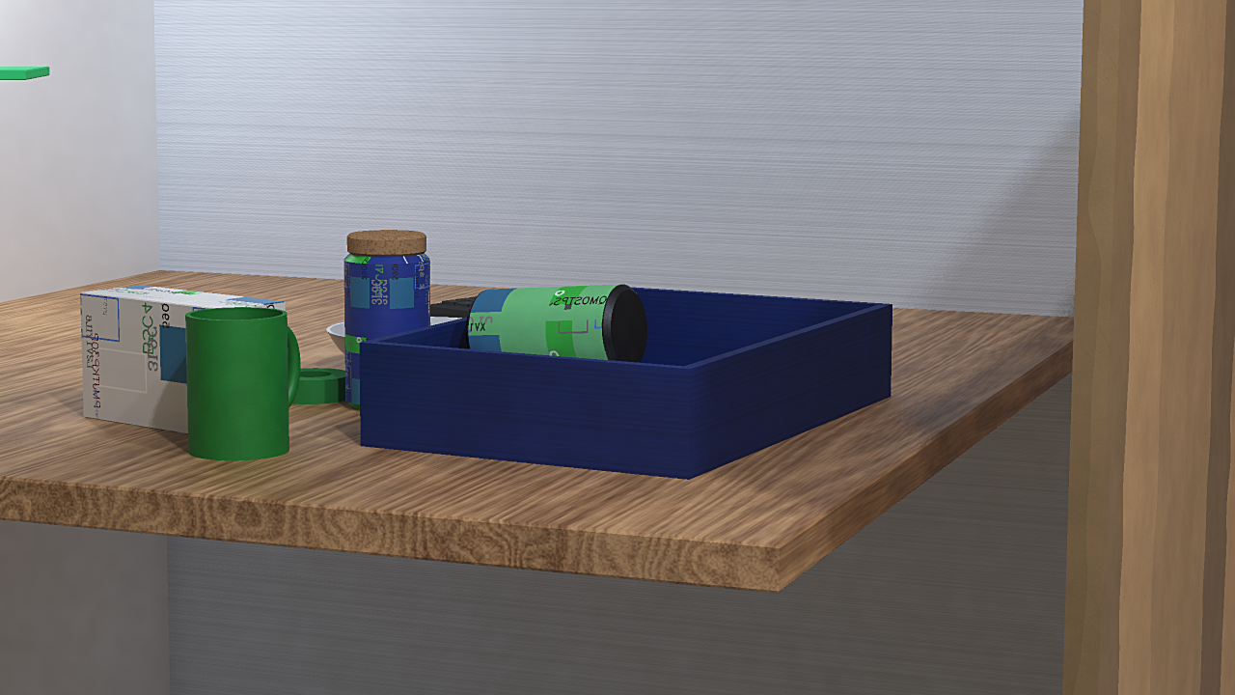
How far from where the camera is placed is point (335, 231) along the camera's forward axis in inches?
108.98

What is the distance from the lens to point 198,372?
1731mm

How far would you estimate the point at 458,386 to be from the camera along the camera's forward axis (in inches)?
68.64

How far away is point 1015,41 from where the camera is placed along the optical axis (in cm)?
246.7

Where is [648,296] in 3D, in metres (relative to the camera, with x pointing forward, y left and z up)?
(2.084, -0.026, 0.042)

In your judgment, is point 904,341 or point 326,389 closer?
point 326,389

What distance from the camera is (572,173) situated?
2.656 m

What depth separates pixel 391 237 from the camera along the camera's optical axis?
1905 millimetres

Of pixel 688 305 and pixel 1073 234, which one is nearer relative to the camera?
pixel 688 305

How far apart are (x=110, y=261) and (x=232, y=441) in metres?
1.081

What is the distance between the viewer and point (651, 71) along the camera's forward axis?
2609mm

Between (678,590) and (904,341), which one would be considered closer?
(904,341)

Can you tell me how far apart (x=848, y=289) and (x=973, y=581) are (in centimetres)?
32.5

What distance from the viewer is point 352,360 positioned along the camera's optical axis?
192.6 cm

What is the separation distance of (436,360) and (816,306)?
1.296 ft

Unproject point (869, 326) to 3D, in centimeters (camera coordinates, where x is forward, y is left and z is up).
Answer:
(195.4, -19.7, 1.6)

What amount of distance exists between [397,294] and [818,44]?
0.781 m
